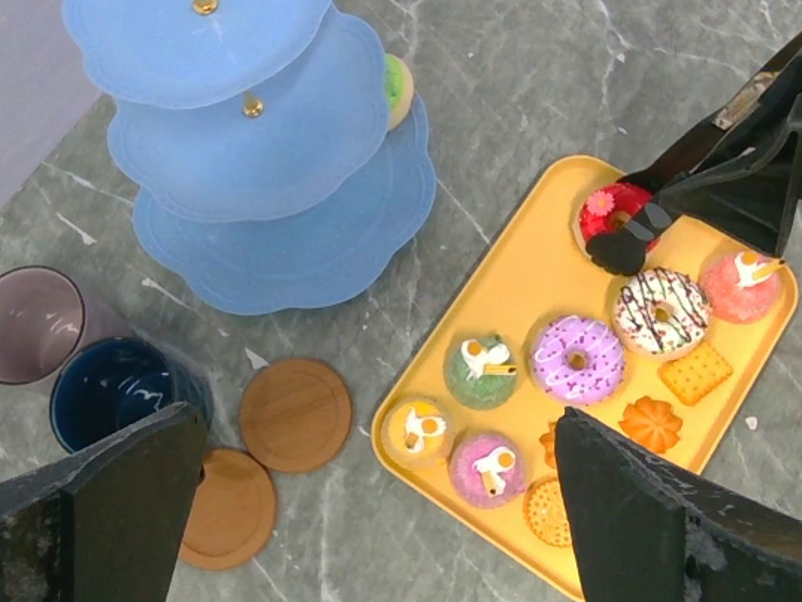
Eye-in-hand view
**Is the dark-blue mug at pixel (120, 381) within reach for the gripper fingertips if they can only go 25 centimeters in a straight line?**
No.

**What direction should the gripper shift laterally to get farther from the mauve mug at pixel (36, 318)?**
Right.

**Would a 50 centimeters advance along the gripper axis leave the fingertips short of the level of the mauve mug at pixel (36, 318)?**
No.

